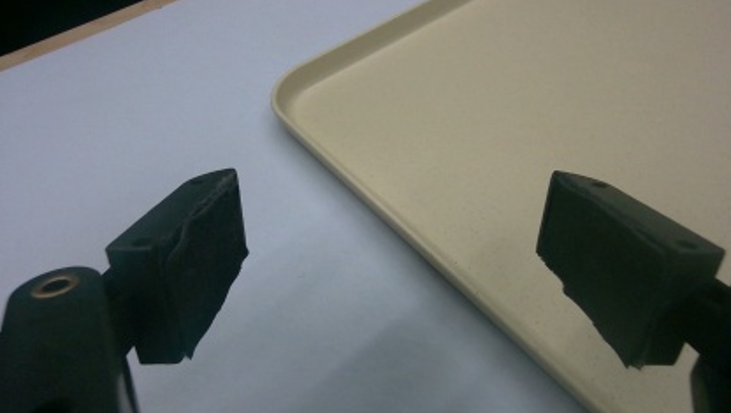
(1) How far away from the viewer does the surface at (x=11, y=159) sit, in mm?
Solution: The camera is 224mm from the surface at (x=11, y=159).
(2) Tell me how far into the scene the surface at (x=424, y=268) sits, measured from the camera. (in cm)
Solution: 15.3cm or so.
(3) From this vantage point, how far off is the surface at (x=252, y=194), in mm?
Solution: The surface at (x=252, y=194) sits about 188mm away.
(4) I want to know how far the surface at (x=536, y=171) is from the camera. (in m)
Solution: Estimated at 0.172m.
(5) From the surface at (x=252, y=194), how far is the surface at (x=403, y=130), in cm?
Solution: Just about 8.2cm.
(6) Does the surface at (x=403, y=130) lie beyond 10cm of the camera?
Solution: yes
